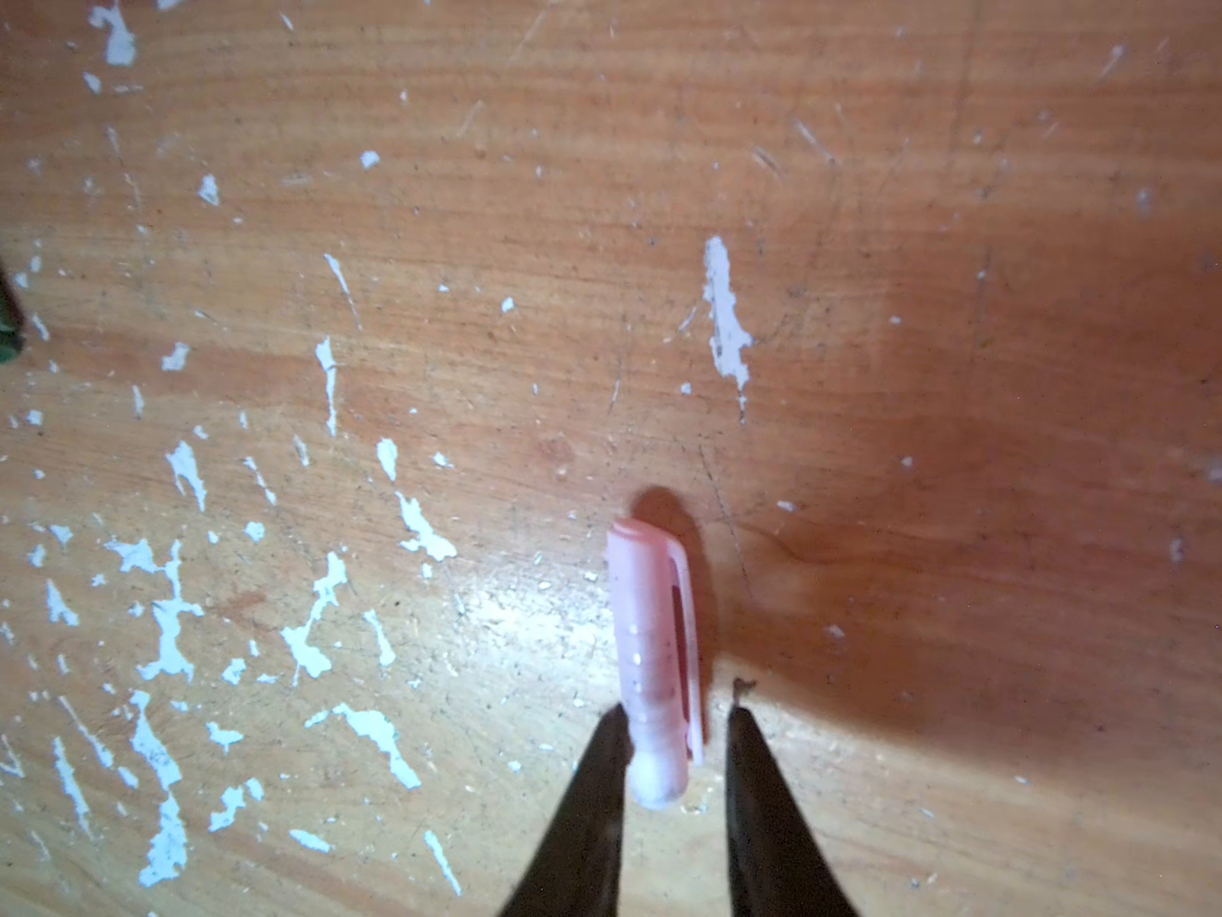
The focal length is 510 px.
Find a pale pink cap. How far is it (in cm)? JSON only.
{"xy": [657, 634], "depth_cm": 10.8}
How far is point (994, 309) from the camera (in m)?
0.094
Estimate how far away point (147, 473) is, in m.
0.152
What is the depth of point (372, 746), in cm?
14.5
